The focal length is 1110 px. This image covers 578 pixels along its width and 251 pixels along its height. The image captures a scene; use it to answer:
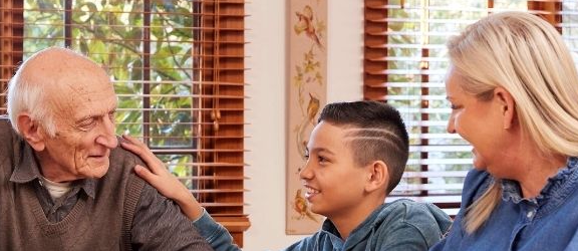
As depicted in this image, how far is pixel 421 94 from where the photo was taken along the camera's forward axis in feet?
16.3

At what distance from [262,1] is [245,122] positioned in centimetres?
51

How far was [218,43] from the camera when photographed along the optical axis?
4544 millimetres

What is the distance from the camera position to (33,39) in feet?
14.4

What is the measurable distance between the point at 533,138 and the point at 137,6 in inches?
106

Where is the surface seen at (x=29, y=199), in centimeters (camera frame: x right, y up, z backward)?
(-68, -19, -286)

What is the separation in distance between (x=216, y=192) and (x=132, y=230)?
5.31ft

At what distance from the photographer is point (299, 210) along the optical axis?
4.70m

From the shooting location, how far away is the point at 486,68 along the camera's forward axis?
7.02 ft

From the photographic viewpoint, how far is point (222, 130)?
15.1ft

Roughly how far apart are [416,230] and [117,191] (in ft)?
2.80

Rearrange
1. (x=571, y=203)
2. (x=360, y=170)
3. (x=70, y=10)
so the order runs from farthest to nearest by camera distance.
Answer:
(x=70, y=10) > (x=360, y=170) > (x=571, y=203)

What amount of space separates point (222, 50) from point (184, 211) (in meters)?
1.64

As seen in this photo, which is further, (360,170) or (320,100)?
(320,100)

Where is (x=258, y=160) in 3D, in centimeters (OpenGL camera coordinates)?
(-13, -15, -466)

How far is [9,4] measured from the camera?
4295mm

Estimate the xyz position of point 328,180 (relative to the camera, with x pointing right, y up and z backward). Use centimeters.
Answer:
(10, -13, -272)

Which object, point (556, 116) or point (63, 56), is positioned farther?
point (63, 56)

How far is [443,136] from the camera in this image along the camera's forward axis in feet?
16.6

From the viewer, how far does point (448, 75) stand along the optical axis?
224 centimetres

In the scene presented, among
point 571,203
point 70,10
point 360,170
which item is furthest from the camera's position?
point 70,10

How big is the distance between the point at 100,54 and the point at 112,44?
0.22ft

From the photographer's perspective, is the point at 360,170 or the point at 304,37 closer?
the point at 360,170
